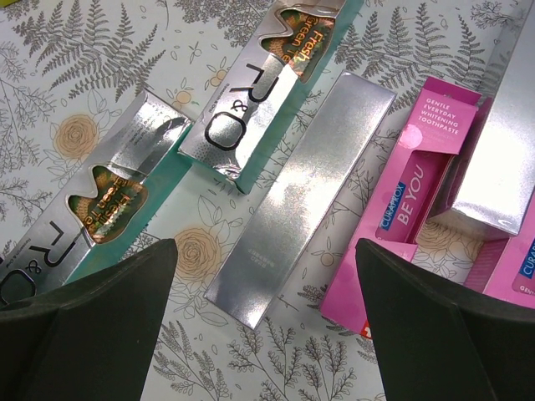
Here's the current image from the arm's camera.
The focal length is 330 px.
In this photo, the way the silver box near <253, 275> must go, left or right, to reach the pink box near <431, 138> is right.
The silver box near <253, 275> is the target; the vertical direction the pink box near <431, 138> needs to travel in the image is down.
